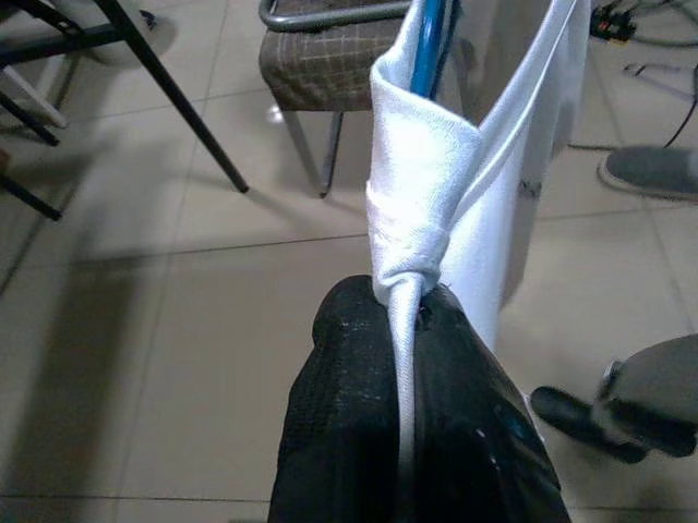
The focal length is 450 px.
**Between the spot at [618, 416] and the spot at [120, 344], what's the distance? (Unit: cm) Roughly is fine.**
100 centimeters.

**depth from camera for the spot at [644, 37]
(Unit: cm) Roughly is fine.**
113 centimeters.

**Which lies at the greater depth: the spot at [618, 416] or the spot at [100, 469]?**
The spot at [100, 469].

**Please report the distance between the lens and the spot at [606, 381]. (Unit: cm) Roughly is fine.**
56 centimeters.

